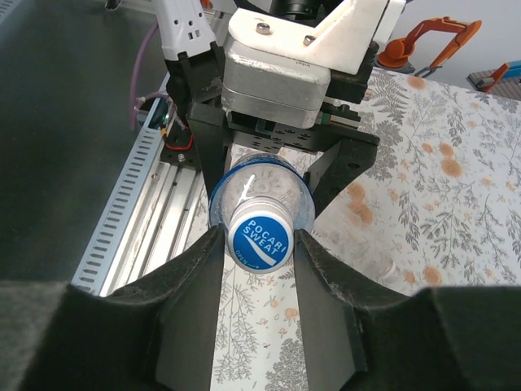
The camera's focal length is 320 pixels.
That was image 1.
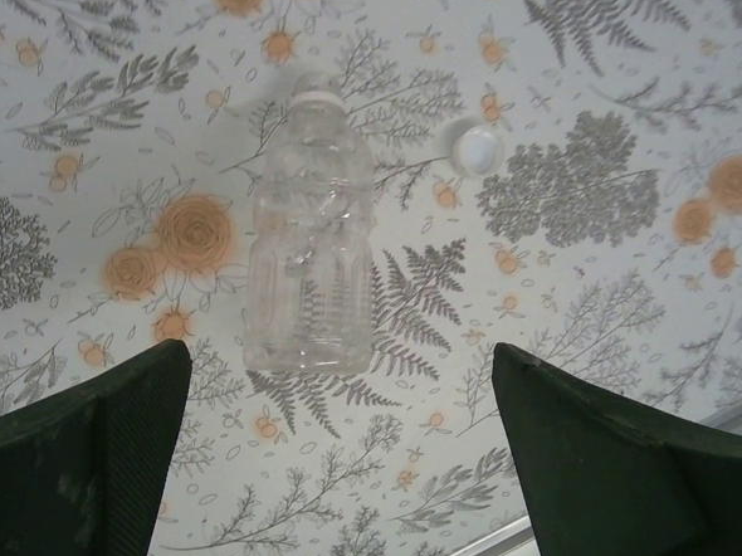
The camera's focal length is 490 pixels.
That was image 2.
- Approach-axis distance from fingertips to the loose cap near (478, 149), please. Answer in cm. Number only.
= 17.7
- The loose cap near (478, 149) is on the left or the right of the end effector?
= right
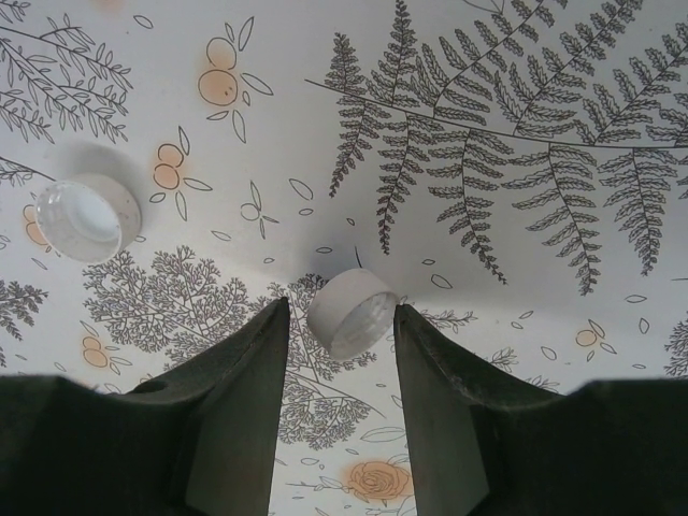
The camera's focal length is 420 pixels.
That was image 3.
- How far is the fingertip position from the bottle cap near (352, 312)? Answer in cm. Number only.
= 1.4
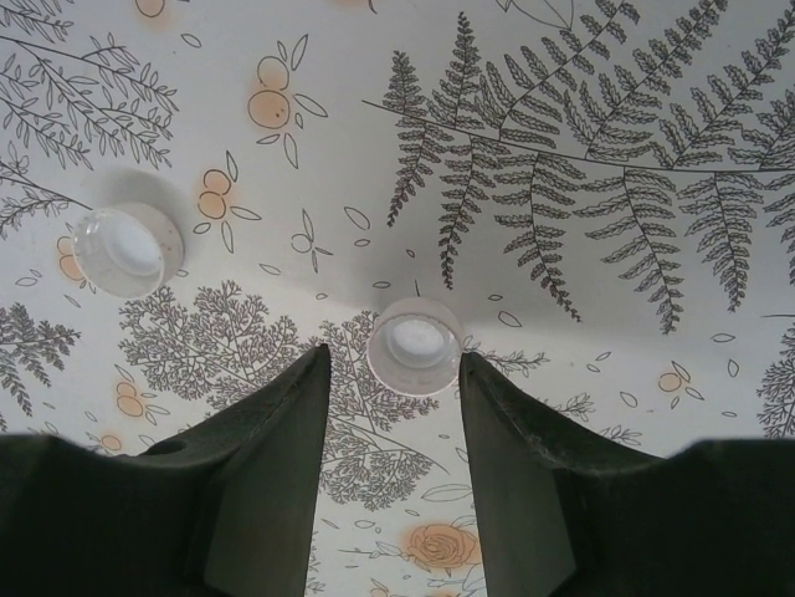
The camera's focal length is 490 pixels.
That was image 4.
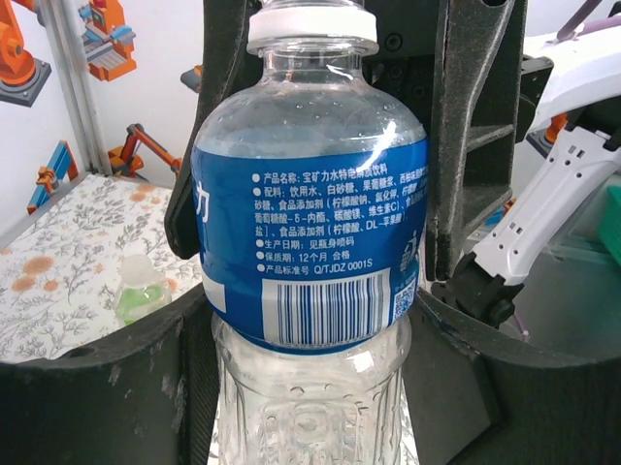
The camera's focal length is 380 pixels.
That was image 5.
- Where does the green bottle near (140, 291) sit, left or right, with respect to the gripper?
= left
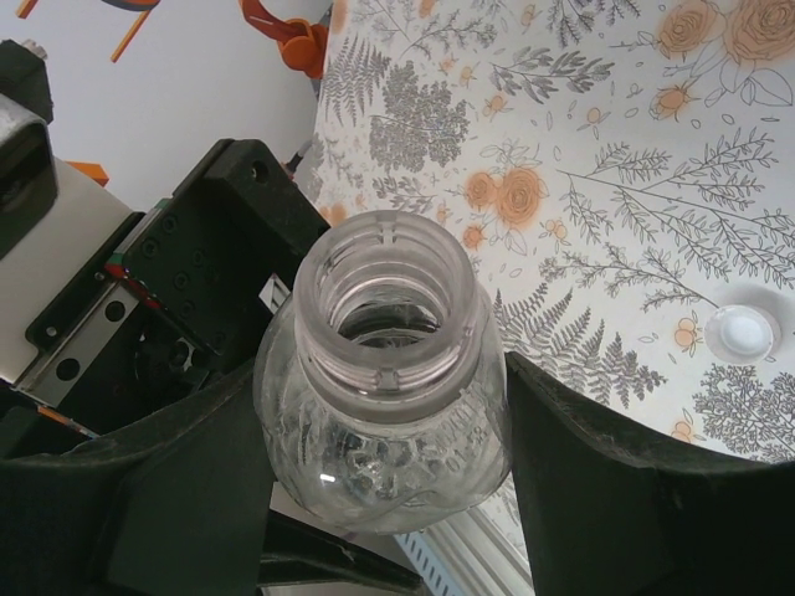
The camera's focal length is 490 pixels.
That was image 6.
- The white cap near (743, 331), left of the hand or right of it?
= right
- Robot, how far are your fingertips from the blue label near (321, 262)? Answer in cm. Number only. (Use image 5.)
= 7.3
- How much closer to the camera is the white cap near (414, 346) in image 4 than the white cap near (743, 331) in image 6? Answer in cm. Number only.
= 7.6
